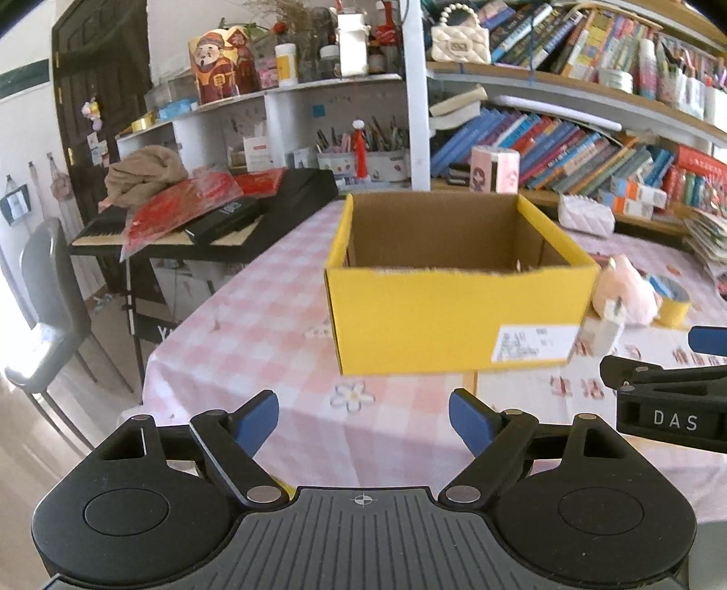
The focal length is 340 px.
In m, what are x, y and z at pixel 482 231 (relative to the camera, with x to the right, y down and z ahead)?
(0.162, -0.113, 0.442)

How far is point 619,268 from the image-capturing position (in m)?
0.324

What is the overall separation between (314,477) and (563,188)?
2.592 ft

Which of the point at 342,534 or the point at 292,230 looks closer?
the point at 342,534

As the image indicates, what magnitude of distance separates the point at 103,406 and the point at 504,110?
6.236 feet

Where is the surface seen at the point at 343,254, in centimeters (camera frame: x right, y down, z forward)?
(-2.0, -5.5, 31.1)

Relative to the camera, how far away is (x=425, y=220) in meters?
0.440

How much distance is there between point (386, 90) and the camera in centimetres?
84.6

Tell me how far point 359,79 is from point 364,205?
17.86 inches

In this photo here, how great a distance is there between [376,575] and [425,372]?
283 mm

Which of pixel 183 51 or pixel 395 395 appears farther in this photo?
pixel 183 51

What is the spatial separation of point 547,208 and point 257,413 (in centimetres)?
75.7

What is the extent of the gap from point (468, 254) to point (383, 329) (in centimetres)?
24.2

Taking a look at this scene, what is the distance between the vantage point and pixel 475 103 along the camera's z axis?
0.616 m

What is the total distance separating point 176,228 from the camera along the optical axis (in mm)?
686

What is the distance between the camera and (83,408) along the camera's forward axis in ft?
3.897

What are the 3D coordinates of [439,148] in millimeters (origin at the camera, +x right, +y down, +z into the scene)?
(179, -400, 738)

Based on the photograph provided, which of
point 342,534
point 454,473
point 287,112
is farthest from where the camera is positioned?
point 287,112

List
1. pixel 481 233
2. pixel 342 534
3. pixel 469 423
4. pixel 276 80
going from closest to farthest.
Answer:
pixel 342 534 < pixel 469 423 < pixel 481 233 < pixel 276 80

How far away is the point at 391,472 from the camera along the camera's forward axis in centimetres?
29.7

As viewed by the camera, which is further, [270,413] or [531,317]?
[531,317]

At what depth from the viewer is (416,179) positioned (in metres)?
0.713

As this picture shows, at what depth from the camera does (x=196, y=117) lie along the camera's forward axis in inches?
36.45
